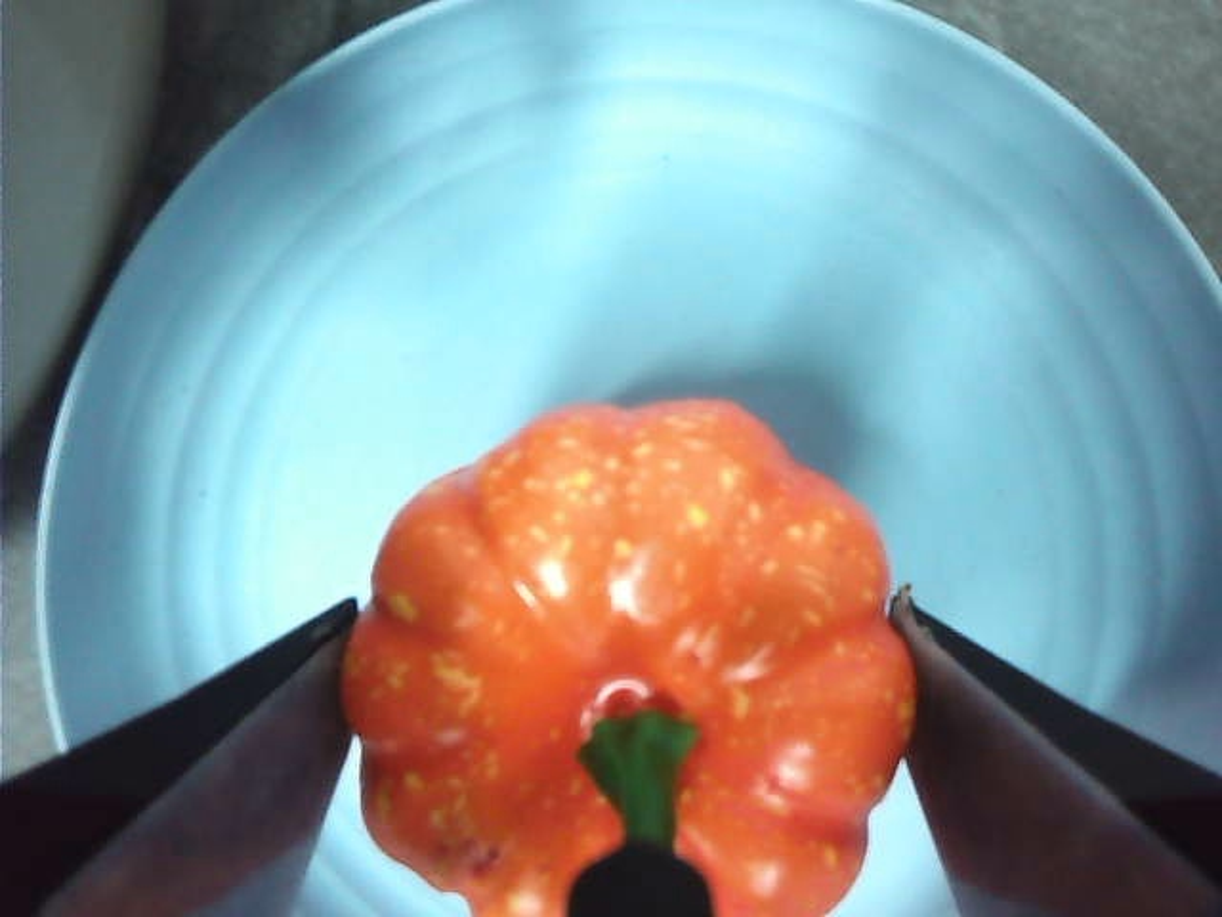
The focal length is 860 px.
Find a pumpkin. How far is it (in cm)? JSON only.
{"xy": [631, 556], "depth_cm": 10.5}
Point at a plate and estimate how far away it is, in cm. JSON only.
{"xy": [631, 190], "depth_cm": 16.3}
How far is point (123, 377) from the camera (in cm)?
15.1
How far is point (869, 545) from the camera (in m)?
0.115
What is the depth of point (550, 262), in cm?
16.5
